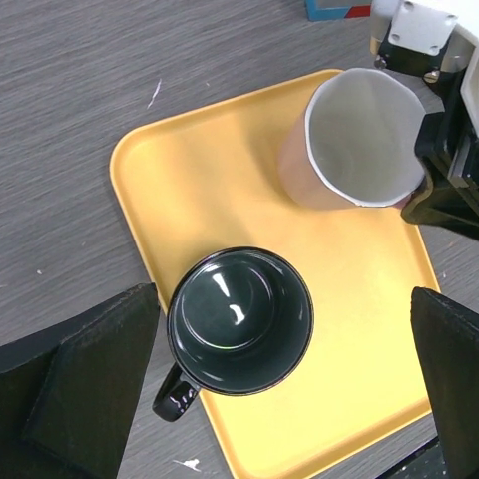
Query: Along the gripper's axis, how far is the yellow tray at (207, 204) ahead of the jaws, in centimeters?
Result: 16.2 centimeters
Query: My fingers vs the yellow tray at (207, 204): how far apart, left to right, in centimeters?
Result: left: 6.4 centimeters
Query: How far should the end effector advance along its axis to be level with the dark cup at (241, 308), in centimeters?
Result: 9.5 centimeters
Query: State whether the dark cup at (241, 308) appears left or right of the gripper.
Result: left
